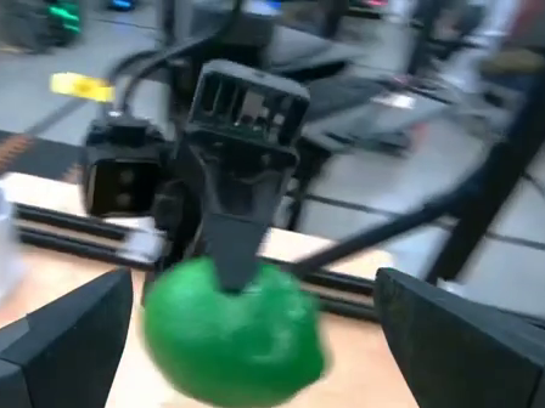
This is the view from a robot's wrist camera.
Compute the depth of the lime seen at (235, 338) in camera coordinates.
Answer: 148 mm.
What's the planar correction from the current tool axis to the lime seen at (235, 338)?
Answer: Left: 3 mm, then down: 36 mm.
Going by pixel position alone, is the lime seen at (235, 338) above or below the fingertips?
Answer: Below.
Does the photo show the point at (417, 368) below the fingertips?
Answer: Yes.
